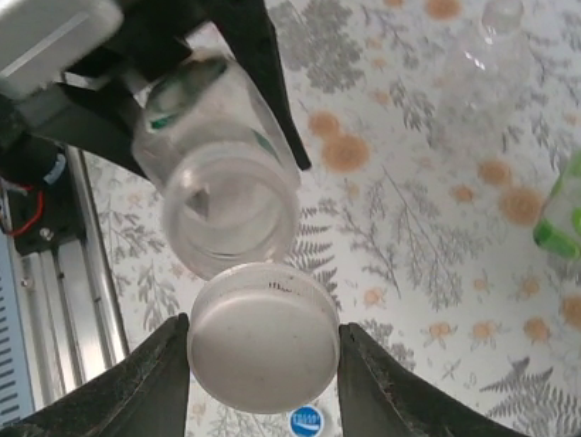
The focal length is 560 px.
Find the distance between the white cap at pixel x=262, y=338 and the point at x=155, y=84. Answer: Around 17.9 centimeters.
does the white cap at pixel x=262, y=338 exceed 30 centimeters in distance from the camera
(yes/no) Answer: No
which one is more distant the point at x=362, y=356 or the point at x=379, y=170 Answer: The point at x=379, y=170 is further away.
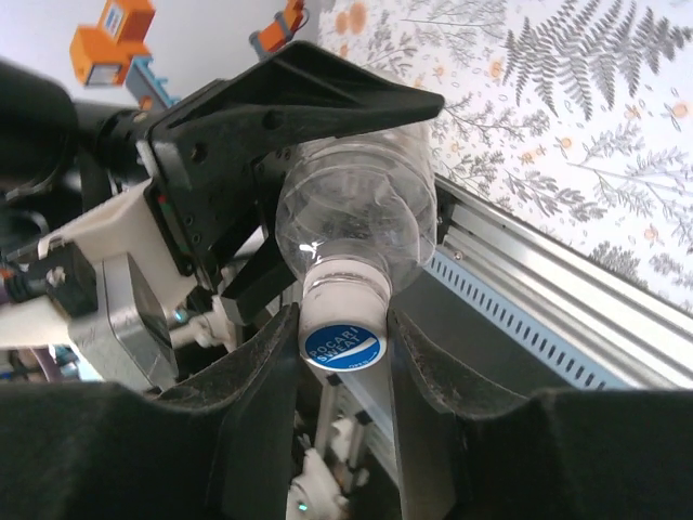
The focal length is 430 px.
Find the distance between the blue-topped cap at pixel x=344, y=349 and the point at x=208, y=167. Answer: Around 8.4 centimeters.
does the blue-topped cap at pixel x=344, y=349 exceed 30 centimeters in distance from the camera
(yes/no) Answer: No
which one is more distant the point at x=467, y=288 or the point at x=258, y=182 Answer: The point at x=467, y=288 is further away.
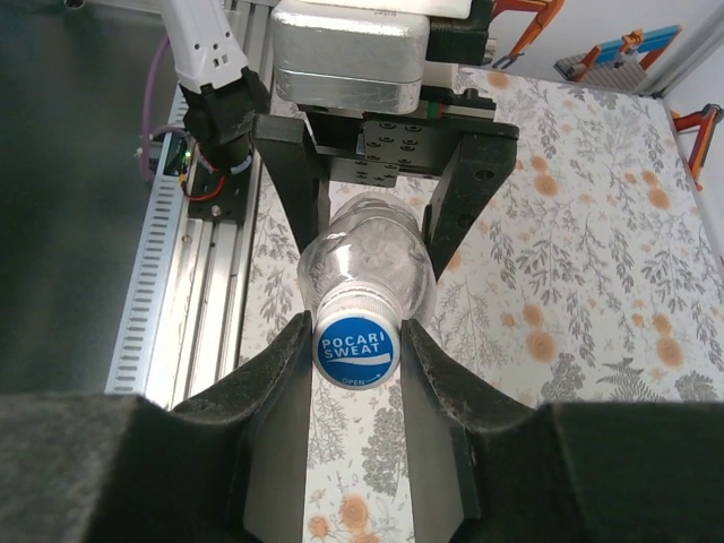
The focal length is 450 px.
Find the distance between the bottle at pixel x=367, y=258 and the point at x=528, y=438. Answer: Around 14.6 centimeters.
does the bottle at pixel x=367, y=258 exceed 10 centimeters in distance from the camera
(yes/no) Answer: Yes
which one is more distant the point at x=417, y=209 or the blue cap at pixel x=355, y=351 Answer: The point at x=417, y=209 is further away.
